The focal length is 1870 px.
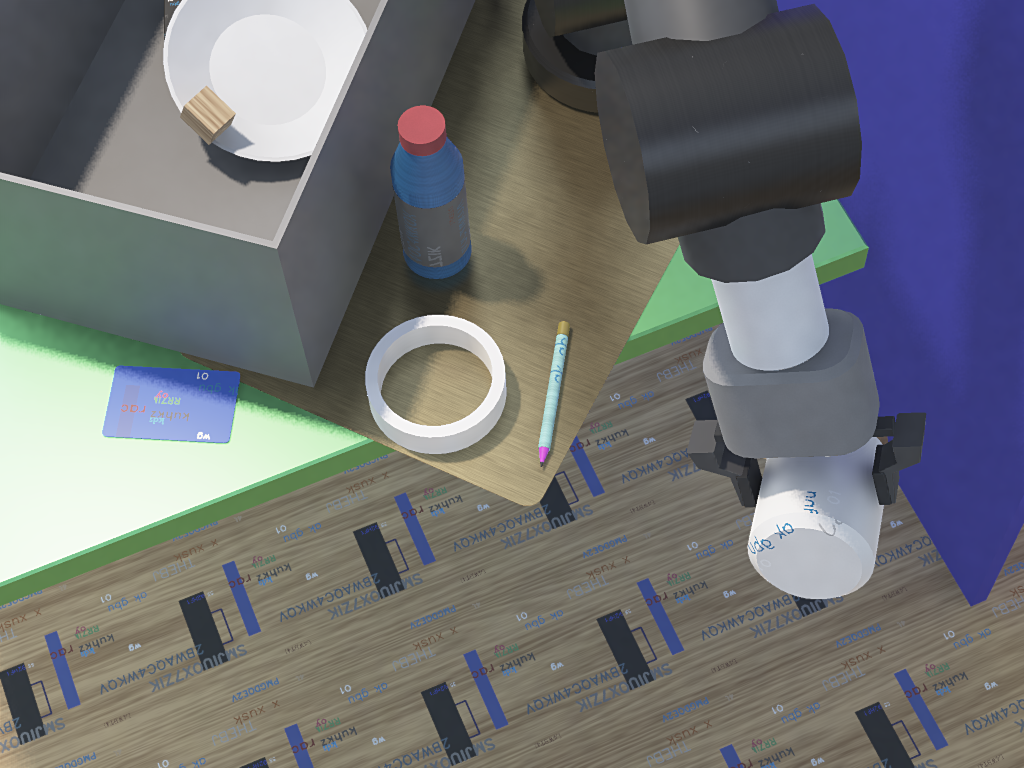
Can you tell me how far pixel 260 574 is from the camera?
215.6cm

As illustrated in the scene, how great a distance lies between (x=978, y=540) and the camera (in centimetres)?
201.0

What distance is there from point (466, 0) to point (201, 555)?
97.9 cm

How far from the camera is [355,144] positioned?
1204 millimetres

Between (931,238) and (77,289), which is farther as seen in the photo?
(931,238)

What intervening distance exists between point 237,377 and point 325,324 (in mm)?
72

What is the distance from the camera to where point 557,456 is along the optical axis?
1221 mm

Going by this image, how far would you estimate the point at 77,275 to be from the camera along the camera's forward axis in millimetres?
1217

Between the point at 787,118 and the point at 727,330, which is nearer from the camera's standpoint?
the point at 787,118

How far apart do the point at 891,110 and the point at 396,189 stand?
0.755 metres

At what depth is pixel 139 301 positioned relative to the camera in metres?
1.222

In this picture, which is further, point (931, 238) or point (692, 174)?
point (931, 238)

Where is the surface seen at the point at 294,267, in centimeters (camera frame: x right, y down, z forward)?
(-13.3, -7.1, 114.5)

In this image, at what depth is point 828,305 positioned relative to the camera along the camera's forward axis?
2183mm

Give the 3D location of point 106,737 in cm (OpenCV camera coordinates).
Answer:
(-44.9, 39.2, 206.7)

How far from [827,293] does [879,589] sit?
0.346 metres

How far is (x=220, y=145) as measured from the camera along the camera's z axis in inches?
51.55
